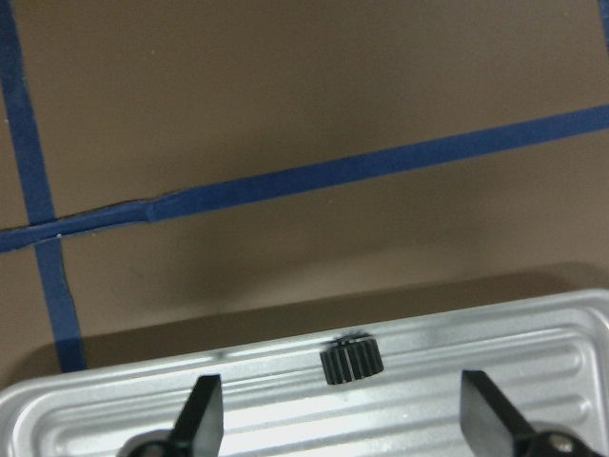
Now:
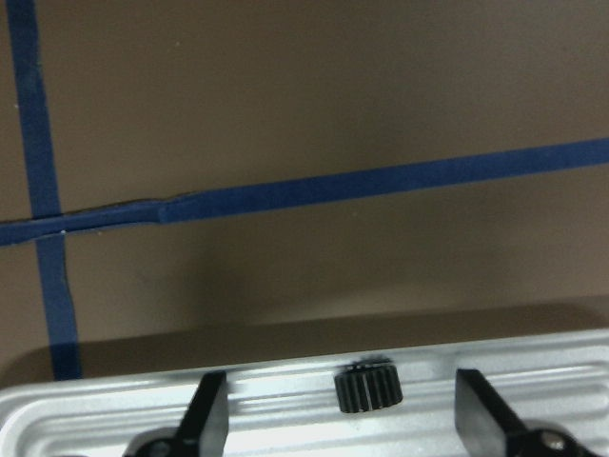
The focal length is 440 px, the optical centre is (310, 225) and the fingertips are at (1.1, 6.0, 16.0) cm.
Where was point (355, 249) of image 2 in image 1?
[333, 234]
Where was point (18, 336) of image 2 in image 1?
[24, 334]
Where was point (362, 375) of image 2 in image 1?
[343, 349]
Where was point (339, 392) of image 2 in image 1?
[324, 366]
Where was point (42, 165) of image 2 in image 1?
[34, 175]
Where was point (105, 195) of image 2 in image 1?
[95, 199]
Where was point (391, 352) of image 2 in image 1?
[372, 327]
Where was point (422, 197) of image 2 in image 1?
[393, 181]
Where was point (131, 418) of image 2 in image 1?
[136, 404]
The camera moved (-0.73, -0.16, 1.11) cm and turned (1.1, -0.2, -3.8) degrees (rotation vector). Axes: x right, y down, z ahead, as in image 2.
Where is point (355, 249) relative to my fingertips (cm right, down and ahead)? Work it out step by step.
In image 1: (333, 234)
Lens distortion: small
With the camera's turn undone = (333, 234) rotated by (-1.1, 0.2, 3.8) degrees = (334, 244)
Disparity in x = 334 - 355 = -21 px
Pixels from centre = 334 - 310 = 24 px
Depth = (focal length * move right - pixels from centre * move ahead) / disparity = (440 * (-0.73) - 24 * 1.11) / (-21) = (-321.2 - 26.64) / (-21) = -347.84 / (-21) = 16.6 cm
Right of the camera = (x - centre x) * depth / focal length = (355 - 310) * 16.6 / 440 = 1.7 cm
Down from the camera = (y - centre y) * depth / focal length = (249 - 225) * 16.6 / 440 = 0.9 cm
From the fingertips = (right, down, depth) - fingertips = (1.7, 0.9, 16.6) - (1.1, 6.0, 16.0) = (0.6, -5.1, 0.6) cm
Would closing now pinch that exact spot? no
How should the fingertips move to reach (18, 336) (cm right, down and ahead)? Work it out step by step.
In image 1: (24, 334)
Lens distortion: small
With the camera's turn undone = (24, 334) rotated by (-1.1, 0.2, 3.8) degrees = (18, 324)
Disparity in y = 324 - 336 = -12 px
Pixels from centre = 324 - 225 = 99 px
Depth = (focal length * move down - pixels from centre * move ahead) / disparity = (440 * (-0.16) - 99 * 1.11) / (-12) = (-70.4 - 109.89) / (-12) = -180.29 / (-12) = 15.0 cm
Right of the camera = (x - centre x) * depth / focal length = (18 - 310) * 15.0 / 440 = -10.0 cm
Down from the camera = (y - centre y) * depth / focal length = (336 - 225) * 15.0 / 440 = 3.8 cm
From the fingertips = (right, down, depth) - fingertips = (-10.0, 3.8, 15.0) - (1.1, 6.0, 16.0) = (-11.1, -2.2, -1.0) cm
Would closing now pinch that exact spot? no
